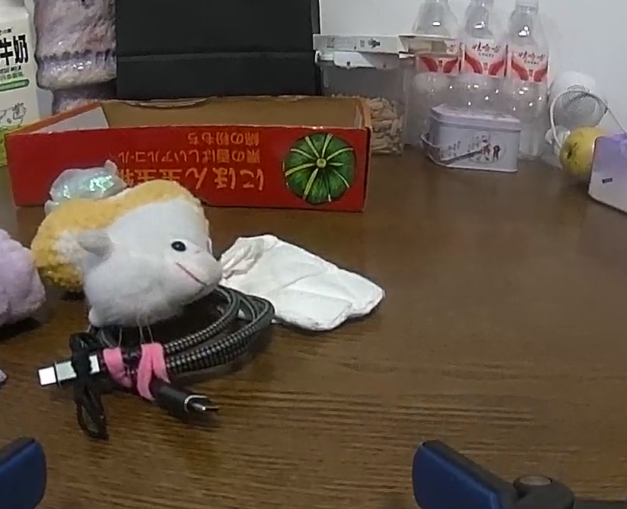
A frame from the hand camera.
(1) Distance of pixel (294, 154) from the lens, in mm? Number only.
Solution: 455
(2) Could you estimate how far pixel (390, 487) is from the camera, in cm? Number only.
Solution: 18.8
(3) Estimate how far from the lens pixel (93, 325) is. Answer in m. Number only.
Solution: 0.259
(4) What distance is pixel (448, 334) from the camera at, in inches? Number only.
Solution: 11.4
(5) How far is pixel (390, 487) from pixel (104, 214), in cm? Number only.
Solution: 20.5
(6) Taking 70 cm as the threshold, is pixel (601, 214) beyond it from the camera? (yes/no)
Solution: no
